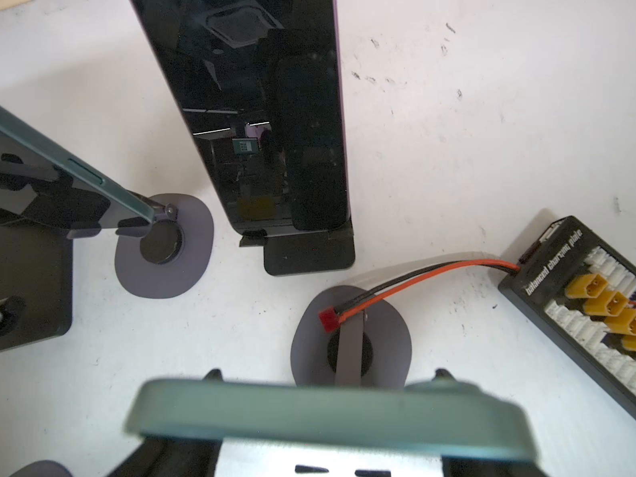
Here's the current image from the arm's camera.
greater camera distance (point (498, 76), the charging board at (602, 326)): Point (498, 76).
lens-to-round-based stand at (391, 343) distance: 19 centimeters.
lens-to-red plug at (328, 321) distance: 18 centimeters.
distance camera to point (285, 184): 14 centimeters.
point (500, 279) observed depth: 19 centimeters.
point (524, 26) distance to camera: 23 centimeters.
